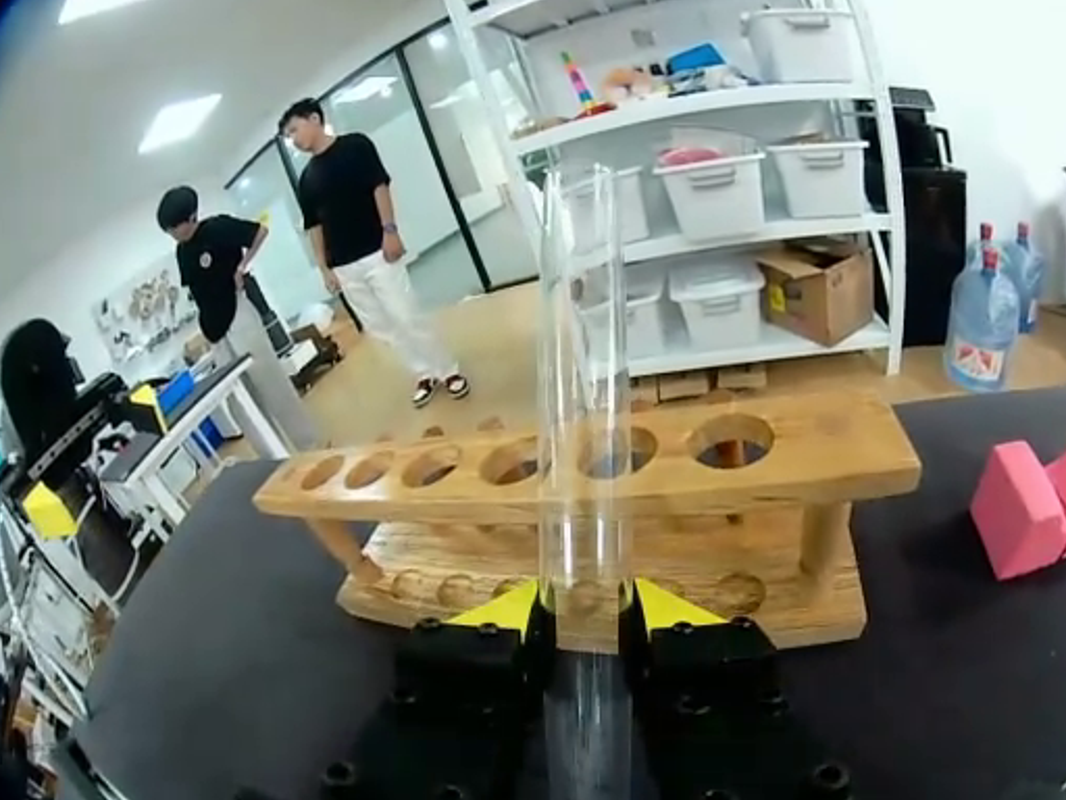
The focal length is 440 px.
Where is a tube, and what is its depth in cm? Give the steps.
Pixel: (581, 334)
Edges: (540, 525), (629, 525)
Apparent span = 629 − 540 = 89 px
Real span ≈ 2.2 cm
Distance from the camera = focal length × real span ÷ apparent span = 440 × 2.2 ÷ 89 = 10.9 cm
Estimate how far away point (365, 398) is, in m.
2.47
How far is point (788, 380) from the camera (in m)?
1.46
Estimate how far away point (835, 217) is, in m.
1.05
